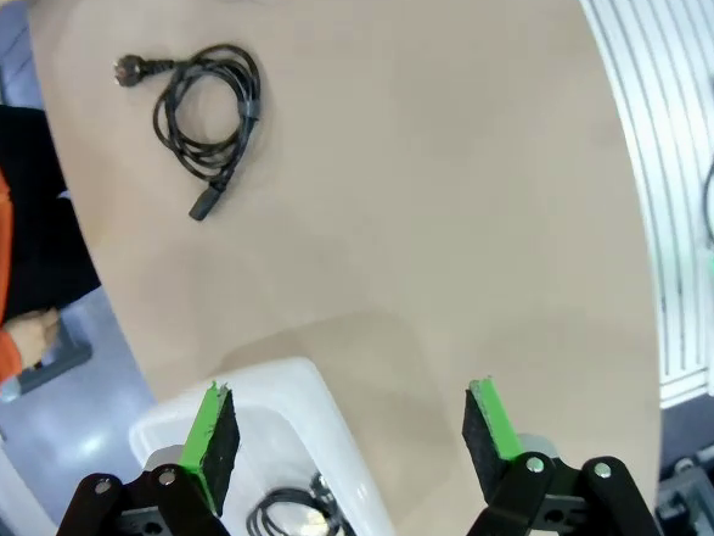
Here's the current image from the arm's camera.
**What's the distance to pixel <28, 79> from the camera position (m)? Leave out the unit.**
1.4

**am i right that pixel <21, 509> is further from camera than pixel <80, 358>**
yes

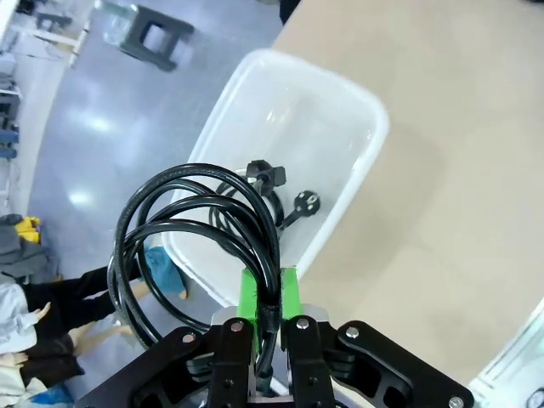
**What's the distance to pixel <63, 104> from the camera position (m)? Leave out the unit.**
2.3

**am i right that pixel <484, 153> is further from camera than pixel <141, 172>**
no

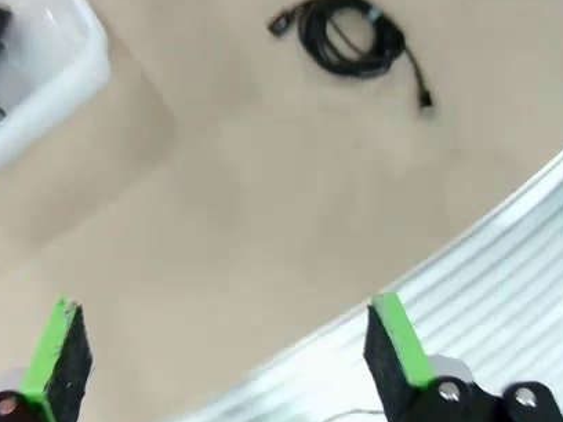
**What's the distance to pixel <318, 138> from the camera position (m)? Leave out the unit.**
0.5

